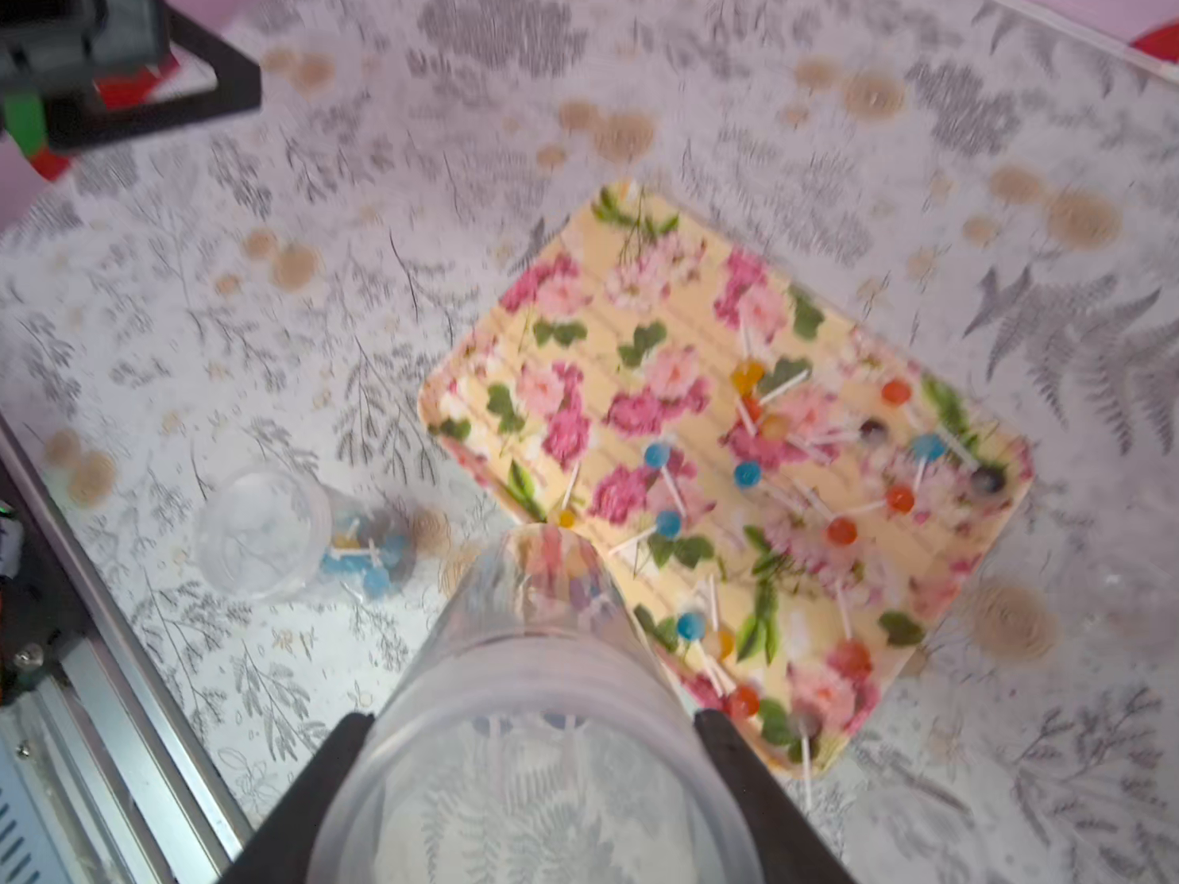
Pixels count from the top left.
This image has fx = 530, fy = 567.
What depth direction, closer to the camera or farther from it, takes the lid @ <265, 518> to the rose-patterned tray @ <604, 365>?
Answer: Farther
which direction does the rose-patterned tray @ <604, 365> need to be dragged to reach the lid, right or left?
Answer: Left
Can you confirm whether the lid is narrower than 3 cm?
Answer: No
